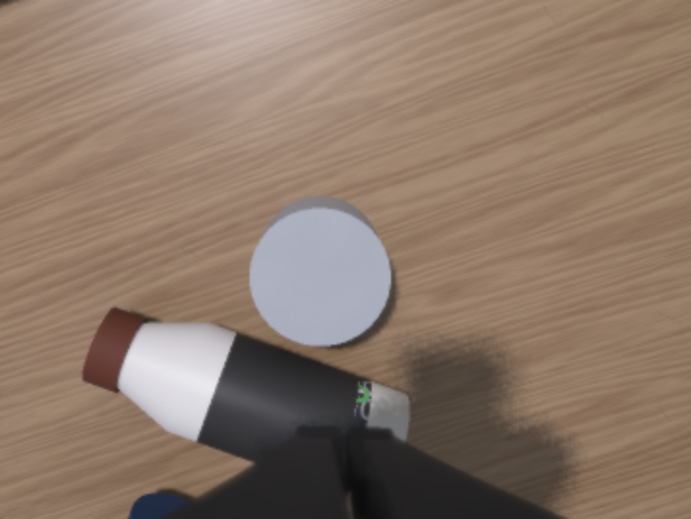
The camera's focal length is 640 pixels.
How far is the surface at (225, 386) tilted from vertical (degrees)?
63°
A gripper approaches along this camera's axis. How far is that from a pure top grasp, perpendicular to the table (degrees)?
12°
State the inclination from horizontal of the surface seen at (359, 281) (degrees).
0°
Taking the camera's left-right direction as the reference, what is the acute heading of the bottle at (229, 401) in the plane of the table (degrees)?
21°
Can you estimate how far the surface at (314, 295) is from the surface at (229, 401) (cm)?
4.8 centimeters
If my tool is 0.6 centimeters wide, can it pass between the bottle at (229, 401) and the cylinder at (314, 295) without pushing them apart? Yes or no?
yes
